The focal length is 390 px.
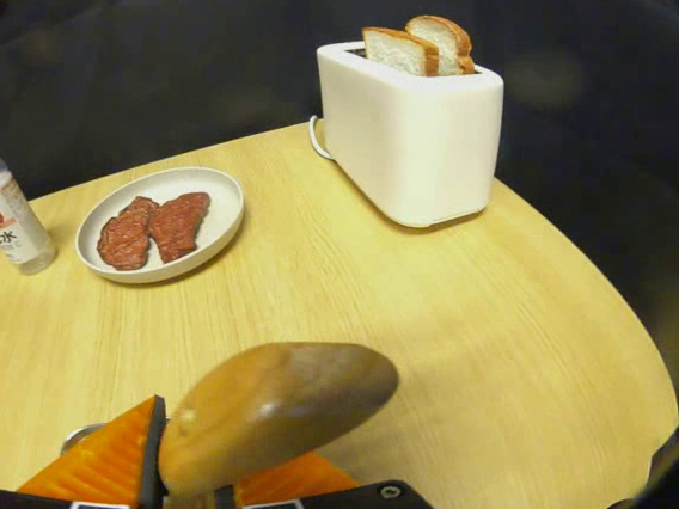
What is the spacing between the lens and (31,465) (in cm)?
17.3

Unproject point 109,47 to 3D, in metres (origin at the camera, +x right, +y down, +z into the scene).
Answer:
(-0.295, -0.343, 0.401)

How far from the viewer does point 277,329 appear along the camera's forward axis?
11.38 inches

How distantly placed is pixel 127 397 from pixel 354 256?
0.755 ft

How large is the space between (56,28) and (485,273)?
0.627 m

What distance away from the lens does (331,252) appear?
35.3 cm

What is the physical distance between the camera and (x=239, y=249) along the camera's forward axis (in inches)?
14.19

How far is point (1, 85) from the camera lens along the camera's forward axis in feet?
1.163

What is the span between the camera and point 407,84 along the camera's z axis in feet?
0.886

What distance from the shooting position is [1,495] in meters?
0.047

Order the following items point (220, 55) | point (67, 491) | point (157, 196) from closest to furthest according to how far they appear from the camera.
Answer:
point (67, 491) → point (157, 196) → point (220, 55)

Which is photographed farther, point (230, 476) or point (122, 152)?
point (122, 152)

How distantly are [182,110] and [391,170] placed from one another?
1.238 ft

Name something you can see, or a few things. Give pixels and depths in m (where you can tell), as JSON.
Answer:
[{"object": "bottle", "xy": [2, 208], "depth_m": 0.280}, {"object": "toaster", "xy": [409, 124], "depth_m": 0.289}, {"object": "plate", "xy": [225, 207]}, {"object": "wooden spoon", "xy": [275, 411]}, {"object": "table", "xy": [490, 369], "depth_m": 0.255}]

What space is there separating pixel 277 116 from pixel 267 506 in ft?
2.006

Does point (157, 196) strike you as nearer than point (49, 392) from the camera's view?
No

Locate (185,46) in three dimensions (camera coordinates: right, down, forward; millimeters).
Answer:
(-193, -345, 450)

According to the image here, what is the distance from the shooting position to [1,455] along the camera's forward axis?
17.1cm
